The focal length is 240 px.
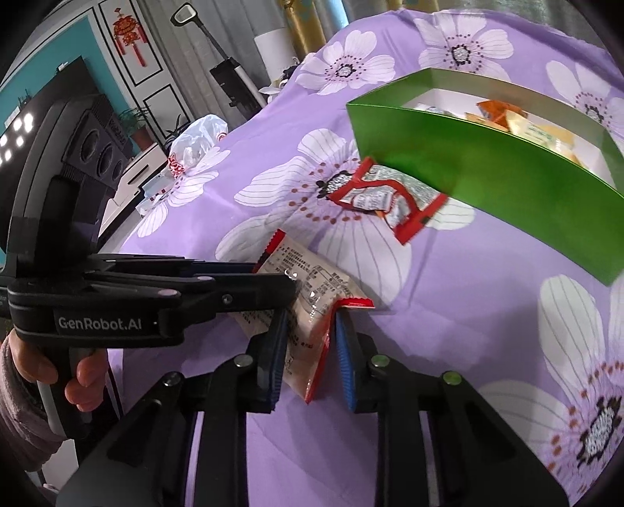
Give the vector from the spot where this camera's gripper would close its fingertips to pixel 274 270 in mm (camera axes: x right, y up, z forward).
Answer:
(-24, 27, 14)

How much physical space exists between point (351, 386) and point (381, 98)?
252 millimetres

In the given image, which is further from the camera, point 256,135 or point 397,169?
point 256,135

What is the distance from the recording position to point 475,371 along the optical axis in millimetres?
93

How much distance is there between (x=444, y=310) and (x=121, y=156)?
224 mm

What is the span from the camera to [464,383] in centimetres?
6.0

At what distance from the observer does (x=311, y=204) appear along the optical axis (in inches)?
8.54

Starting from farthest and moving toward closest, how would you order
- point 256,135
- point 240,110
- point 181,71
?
1. point 181,71
2. point 240,110
3. point 256,135

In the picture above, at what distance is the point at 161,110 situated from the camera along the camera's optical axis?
1.61 m

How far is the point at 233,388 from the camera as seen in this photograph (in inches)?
2.47

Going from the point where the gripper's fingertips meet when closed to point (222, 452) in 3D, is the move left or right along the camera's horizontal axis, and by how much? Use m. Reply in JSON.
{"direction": "left", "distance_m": 0.022}

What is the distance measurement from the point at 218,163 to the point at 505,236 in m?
0.38

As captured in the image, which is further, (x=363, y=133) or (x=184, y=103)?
(x=184, y=103)

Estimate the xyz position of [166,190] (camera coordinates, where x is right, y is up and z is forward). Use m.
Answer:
(-0.516, 0.229, 0.709)

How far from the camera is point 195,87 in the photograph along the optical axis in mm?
1528

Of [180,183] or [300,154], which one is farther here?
[180,183]

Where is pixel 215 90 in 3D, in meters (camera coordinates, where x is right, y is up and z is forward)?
(-0.781, 1.307, 1.459)

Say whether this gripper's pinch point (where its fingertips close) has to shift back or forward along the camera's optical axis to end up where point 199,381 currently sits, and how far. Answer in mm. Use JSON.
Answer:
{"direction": "back", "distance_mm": 60}

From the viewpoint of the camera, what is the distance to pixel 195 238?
0.764ft

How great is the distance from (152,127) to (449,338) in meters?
2.50

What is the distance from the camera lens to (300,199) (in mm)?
223

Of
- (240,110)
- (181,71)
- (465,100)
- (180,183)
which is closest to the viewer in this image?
(465,100)

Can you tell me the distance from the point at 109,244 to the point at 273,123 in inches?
75.55

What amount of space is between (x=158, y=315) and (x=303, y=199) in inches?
7.09

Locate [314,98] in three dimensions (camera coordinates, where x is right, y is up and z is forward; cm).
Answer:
(0.2, 33.1, 42.9)

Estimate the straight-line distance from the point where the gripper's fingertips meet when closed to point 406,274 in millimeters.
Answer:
65

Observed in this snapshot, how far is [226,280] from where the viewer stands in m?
0.10
